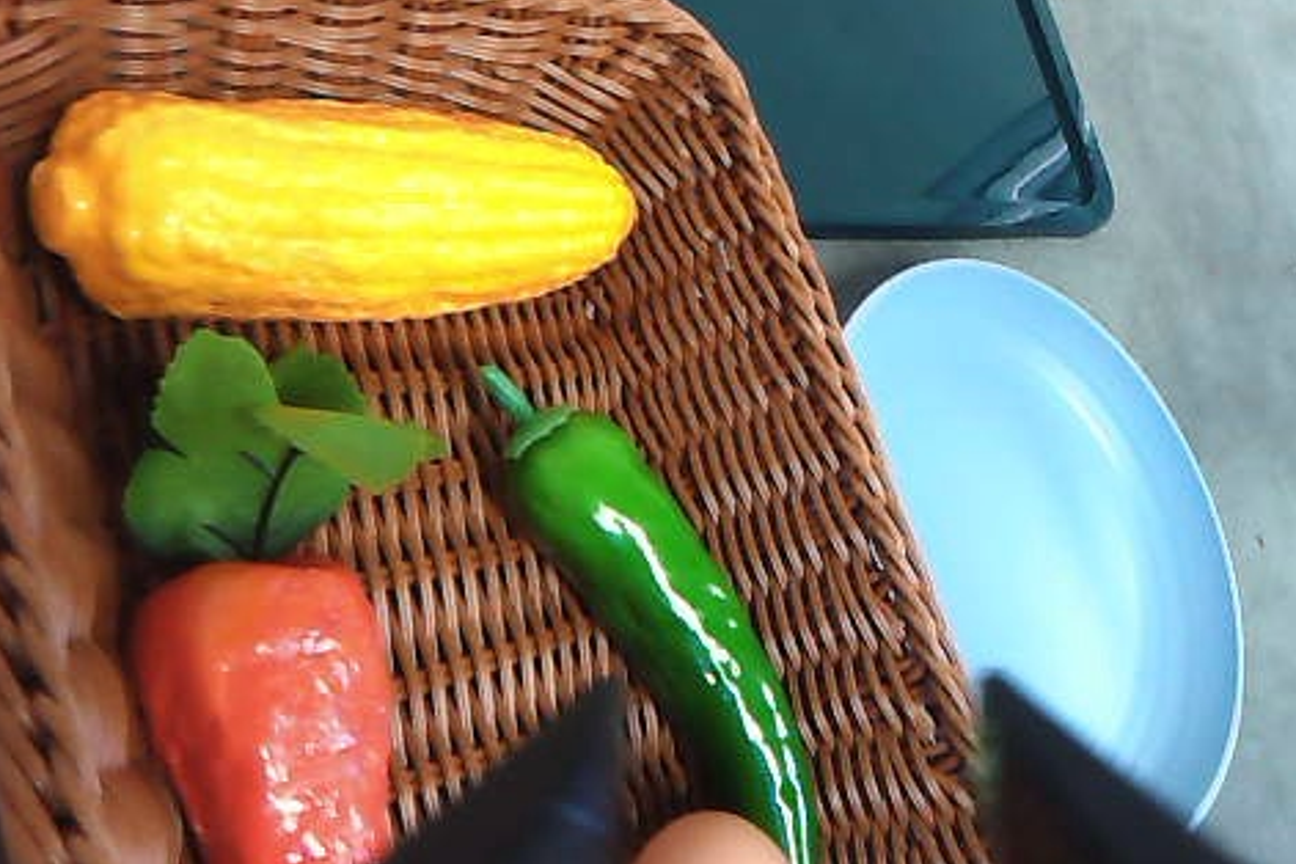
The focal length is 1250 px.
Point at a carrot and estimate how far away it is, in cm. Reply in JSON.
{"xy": [265, 738], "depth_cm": 21.6}
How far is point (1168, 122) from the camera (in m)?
0.622
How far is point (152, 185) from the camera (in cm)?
22.7
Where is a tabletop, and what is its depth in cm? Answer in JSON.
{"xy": [1223, 48], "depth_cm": 69.7}
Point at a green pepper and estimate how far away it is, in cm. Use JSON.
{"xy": [659, 603], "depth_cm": 29.0}
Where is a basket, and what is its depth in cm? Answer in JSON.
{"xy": [727, 312], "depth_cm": 32.9}
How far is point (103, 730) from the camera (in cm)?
19.5
